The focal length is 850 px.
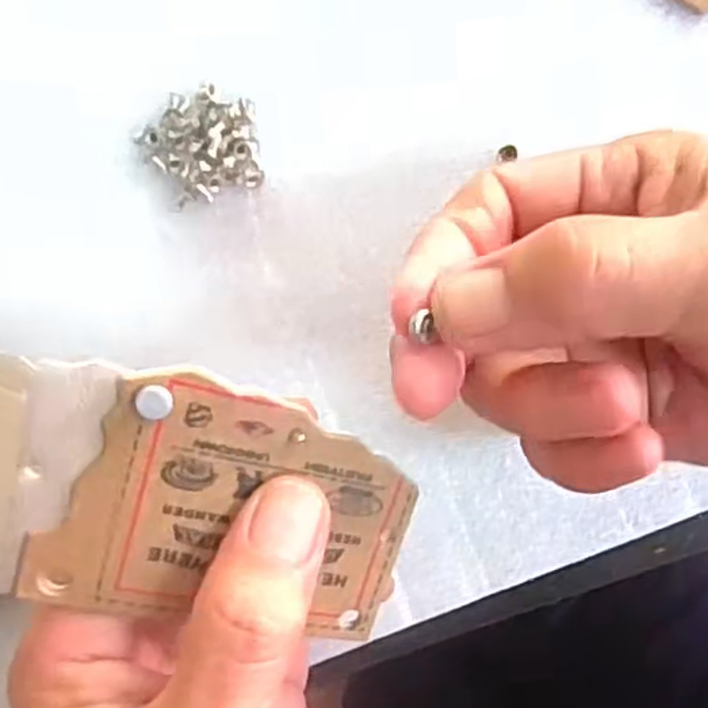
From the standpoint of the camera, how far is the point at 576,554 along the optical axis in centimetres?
23.4

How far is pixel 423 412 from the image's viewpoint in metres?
0.181

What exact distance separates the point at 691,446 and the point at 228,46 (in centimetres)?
17.6

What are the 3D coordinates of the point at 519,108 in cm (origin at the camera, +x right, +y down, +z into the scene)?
(5.2, -7.2, 27.0)

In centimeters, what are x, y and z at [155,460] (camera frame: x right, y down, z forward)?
(-4.0, 2.3, 17.6)

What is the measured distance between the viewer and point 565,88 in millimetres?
268

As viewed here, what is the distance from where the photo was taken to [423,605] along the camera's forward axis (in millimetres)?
235

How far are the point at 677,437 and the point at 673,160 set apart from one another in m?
0.064

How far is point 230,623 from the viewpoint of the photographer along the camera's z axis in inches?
6.42

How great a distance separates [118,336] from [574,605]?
236mm

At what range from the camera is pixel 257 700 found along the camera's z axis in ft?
0.539

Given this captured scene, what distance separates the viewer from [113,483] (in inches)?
6.91

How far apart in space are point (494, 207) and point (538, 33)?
10.3 centimetres

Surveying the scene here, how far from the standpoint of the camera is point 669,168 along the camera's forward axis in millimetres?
188

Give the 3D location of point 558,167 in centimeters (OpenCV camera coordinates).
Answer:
(4.7, -4.0, 19.7)

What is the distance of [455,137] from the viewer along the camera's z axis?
27.0cm
